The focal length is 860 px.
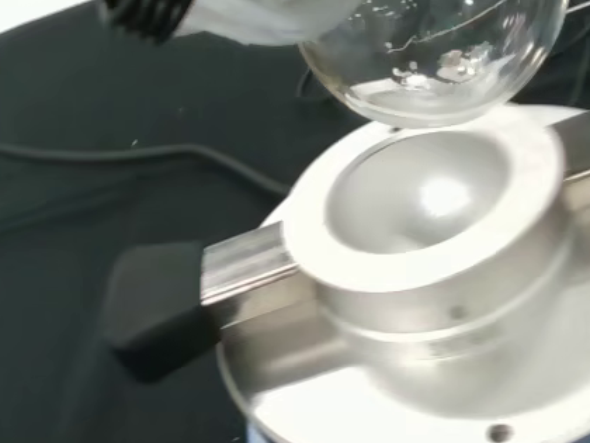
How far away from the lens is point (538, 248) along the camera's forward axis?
8.30 inches

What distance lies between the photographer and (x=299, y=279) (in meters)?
0.231

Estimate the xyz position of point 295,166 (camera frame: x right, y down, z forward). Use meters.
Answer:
(0.000, -0.030, 0.476)

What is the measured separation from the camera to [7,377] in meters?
0.425

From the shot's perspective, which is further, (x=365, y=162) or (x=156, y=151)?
(x=156, y=151)

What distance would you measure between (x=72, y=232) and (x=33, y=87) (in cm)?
22.1

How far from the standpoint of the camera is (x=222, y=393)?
0.366 m

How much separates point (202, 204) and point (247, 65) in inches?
5.72

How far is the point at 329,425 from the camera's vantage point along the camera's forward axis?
0.219 m

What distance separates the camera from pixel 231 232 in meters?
0.451

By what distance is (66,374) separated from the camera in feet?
1.346

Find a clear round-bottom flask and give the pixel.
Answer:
[444,23]

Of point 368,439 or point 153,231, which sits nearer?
point 368,439

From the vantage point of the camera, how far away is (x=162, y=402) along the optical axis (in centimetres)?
37.5

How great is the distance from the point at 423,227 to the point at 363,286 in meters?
0.034

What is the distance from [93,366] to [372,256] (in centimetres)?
23.4

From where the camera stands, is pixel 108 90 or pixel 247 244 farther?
pixel 108 90

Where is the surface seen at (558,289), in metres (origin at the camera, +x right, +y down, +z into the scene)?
(0.067, 0.017, 0.218)
